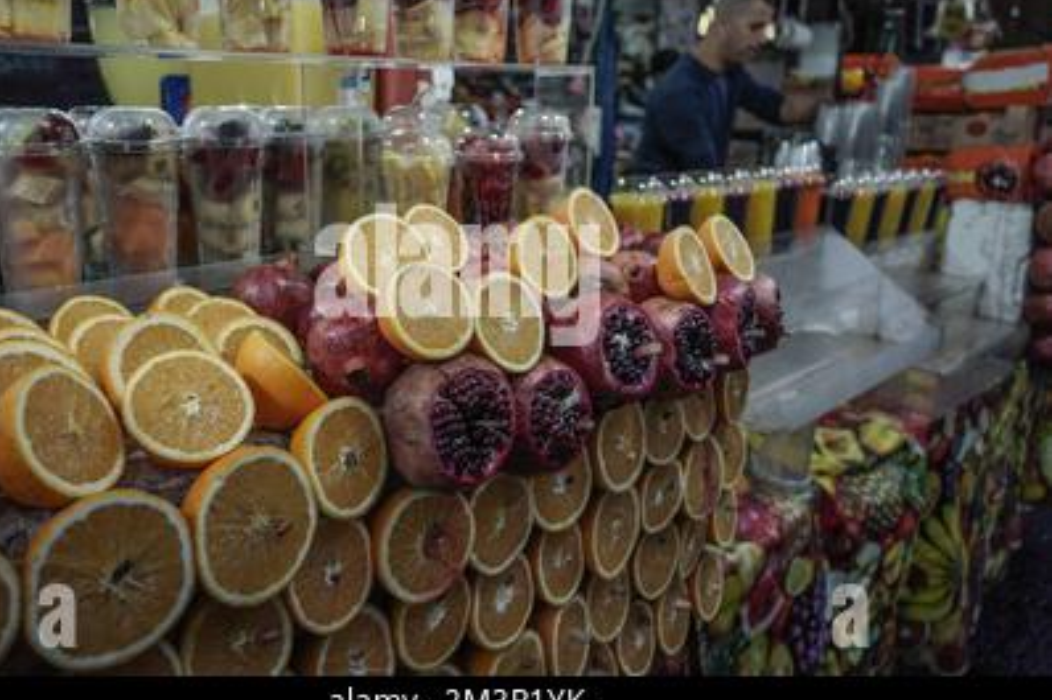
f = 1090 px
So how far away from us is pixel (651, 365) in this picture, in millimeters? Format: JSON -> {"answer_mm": 974}
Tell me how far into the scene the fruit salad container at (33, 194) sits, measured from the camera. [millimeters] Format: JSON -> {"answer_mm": 938}
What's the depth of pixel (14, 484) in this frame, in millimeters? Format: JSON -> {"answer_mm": 734}
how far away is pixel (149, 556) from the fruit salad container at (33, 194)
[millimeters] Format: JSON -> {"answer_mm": 367}
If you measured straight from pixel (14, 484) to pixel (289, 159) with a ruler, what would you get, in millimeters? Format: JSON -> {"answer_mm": 474}
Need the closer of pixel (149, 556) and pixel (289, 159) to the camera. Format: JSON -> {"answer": "pixel (149, 556)"}
